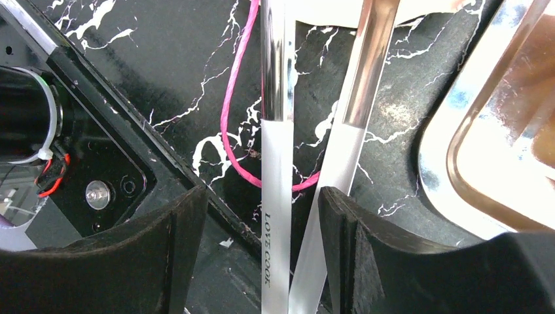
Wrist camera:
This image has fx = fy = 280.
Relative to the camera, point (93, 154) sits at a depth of 19.4cm.
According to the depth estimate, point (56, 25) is 20.1cm from the camera.
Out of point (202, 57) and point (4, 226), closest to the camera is point (202, 57).
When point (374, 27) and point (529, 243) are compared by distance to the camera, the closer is point (529, 243).
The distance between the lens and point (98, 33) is 19.3cm.
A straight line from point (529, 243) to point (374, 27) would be 14.4cm long.
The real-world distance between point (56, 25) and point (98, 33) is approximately 3.7cm.
